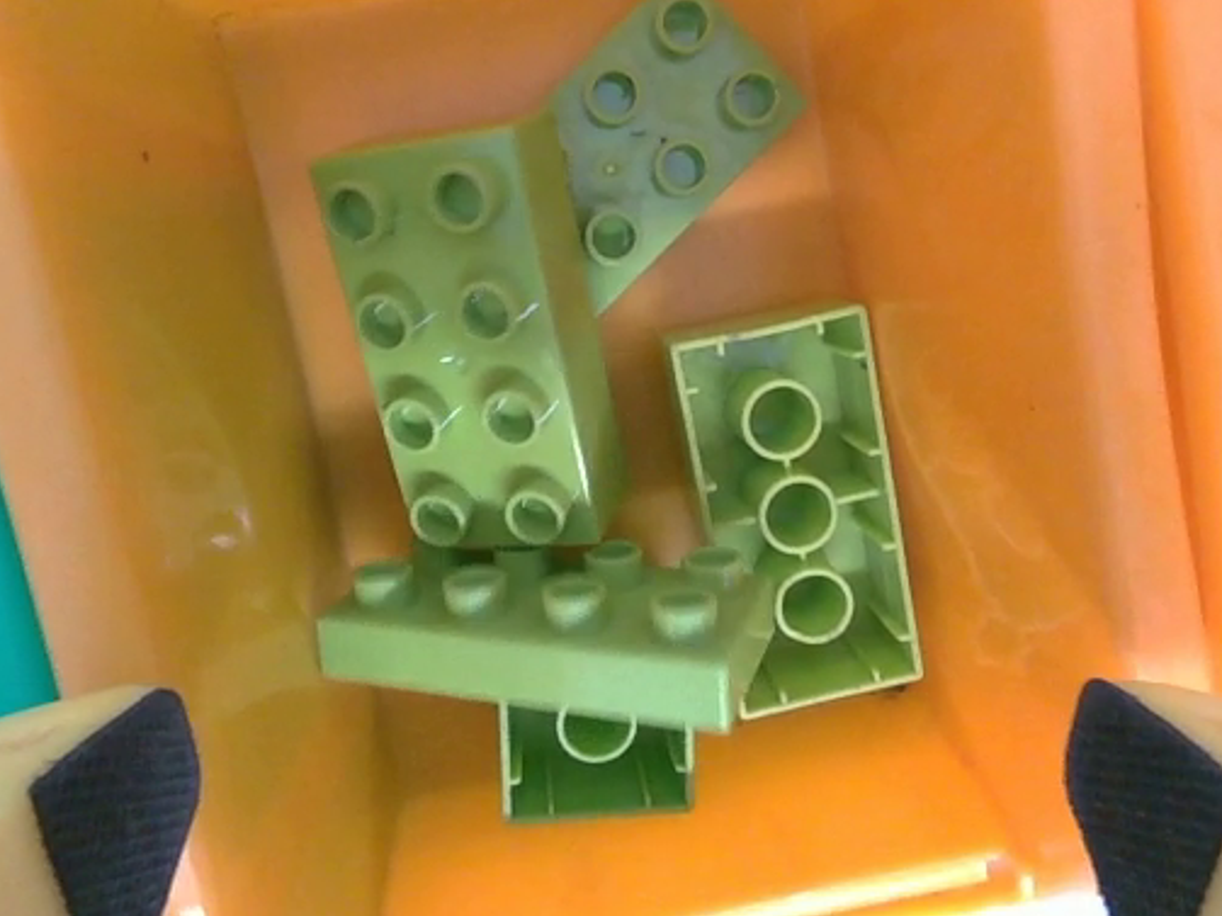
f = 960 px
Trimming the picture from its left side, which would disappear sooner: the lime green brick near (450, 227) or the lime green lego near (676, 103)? the lime green brick
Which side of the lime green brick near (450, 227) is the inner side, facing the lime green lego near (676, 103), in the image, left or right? right
